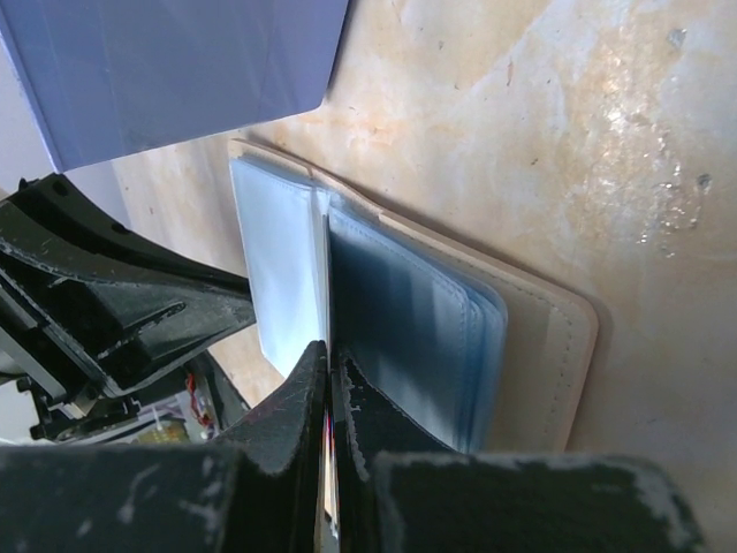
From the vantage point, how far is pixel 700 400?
7.7 cm

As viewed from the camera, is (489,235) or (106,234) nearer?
(489,235)

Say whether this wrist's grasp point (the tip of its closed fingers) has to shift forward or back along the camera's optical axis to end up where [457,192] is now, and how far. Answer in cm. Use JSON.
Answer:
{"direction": "back", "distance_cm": 4.0}

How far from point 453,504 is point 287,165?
0.154m

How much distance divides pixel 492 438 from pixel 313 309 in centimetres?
7.4

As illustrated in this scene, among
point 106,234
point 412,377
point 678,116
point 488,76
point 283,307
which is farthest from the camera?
point 106,234

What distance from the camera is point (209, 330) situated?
22.6 cm

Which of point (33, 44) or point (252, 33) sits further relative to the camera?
point (252, 33)

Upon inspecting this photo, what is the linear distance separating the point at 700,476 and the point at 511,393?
0.036m

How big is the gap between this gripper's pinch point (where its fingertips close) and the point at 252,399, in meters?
0.235

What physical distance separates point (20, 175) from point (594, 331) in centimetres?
77.6

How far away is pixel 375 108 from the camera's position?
0.406 ft

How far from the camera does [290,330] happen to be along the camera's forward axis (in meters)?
0.191

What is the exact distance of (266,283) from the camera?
19.7 centimetres

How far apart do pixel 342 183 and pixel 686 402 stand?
100mm

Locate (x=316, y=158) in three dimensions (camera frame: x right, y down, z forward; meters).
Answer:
(-0.017, -0.038, 0.158)

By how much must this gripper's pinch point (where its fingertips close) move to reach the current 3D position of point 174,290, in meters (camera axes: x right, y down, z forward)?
(-0.074, -0.015, 0.065)

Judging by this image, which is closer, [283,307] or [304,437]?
[304,437]

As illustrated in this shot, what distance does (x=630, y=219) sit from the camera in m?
0.078

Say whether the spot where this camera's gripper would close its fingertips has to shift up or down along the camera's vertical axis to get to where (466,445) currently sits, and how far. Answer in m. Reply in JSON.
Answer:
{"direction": "down", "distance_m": 0.018}

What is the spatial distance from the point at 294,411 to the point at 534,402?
0.162 feet

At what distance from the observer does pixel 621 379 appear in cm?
8.8

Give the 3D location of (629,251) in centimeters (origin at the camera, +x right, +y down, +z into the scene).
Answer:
(4.1, -0.4, 8.0)

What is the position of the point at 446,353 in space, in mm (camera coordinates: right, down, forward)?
(17, 17, 114)

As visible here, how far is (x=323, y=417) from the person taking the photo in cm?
9.4

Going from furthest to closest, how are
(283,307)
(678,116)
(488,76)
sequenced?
1. (283,307)
2. (488,76)
3. (678,116)

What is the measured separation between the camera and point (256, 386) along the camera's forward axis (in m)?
0.338
